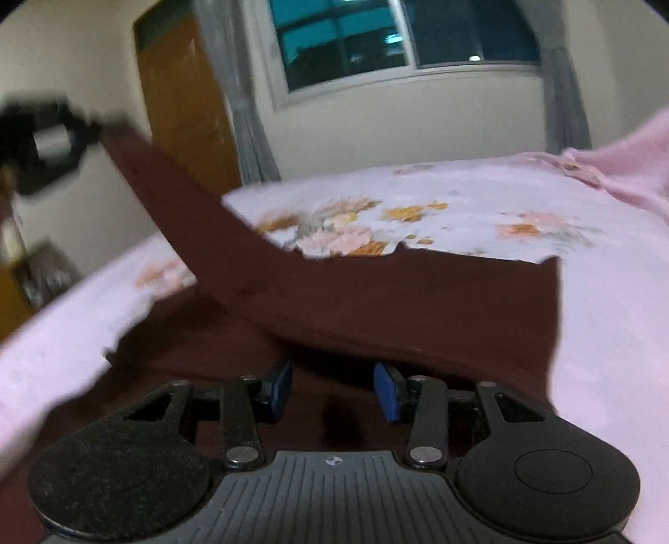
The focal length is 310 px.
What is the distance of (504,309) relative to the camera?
0.611 ft

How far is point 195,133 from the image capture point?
1.959 m

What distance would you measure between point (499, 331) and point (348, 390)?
9.8 centimetres

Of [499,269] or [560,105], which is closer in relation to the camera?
[499,269]

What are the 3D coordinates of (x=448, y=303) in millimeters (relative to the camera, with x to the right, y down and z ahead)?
(81, 10, 205)

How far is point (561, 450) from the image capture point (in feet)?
0.157

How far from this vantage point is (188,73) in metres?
1.727

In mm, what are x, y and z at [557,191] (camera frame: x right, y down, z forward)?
(416, -180, 440)

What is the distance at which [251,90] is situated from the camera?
1650 mm

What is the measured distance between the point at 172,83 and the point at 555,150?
262.6 cm

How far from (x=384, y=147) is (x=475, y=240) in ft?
4.938

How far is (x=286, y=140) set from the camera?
1.803 m

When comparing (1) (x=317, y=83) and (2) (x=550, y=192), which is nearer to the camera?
(2) (x=550, y=192)

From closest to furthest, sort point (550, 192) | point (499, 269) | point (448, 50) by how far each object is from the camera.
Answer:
1. point (499, 269)
2. point (550, 192)
3. point (448, 50)

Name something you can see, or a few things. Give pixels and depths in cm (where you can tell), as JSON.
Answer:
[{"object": "bedsheet", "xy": [480, 209], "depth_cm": 43.1}, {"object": "long maroon strip", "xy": [200, 226]}]

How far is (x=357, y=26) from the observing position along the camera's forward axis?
4.489 ft

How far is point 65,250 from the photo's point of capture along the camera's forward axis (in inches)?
60.51

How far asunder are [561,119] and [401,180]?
1219 millimetres
